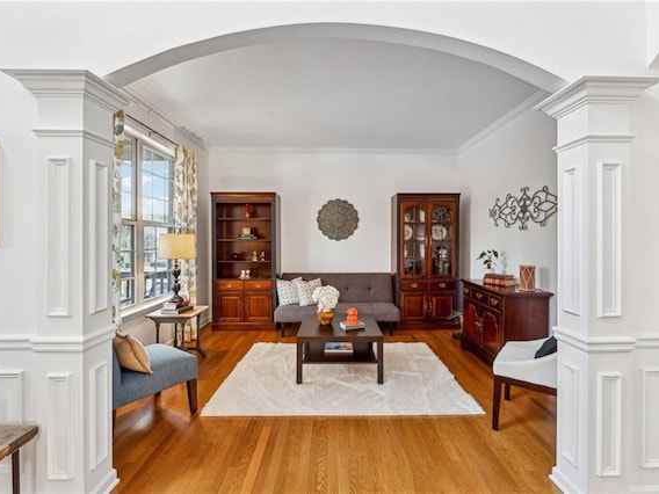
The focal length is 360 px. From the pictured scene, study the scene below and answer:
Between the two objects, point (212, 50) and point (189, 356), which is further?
point (189, 356)

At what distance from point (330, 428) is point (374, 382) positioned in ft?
2.83

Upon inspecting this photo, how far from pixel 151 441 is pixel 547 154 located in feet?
14.1

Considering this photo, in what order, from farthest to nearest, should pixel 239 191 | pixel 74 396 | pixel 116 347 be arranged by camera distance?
1. pixel 239 191
2. pixel 116 347
3. pixel 74 396

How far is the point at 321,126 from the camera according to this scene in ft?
15.7

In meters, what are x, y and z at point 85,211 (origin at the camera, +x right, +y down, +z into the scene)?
(-1.23, -0.18, 1.84)

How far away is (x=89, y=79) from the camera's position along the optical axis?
1.77 meters

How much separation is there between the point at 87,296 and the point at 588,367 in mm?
2578

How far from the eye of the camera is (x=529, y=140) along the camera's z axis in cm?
395

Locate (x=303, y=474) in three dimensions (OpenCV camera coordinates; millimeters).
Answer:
(-153, 1355, 2143)

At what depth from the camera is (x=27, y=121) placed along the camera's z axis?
1.89 metres

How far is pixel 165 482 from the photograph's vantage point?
2086 millimetres

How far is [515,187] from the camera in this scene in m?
4.30

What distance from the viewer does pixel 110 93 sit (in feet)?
6.22

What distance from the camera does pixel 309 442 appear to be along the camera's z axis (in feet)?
8.14

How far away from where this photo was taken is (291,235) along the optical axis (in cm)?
601

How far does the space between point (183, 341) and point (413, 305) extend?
326 cm

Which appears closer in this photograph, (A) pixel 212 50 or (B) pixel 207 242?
(A) pixel 212 50

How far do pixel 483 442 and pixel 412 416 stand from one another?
1.76 ft

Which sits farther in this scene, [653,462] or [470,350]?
[470,350]

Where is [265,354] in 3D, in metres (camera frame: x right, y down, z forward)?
(-0.76, 1.27, 4.27)

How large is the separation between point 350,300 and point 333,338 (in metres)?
2.39

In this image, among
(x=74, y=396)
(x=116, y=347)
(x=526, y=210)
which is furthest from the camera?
(x=526, y=210)
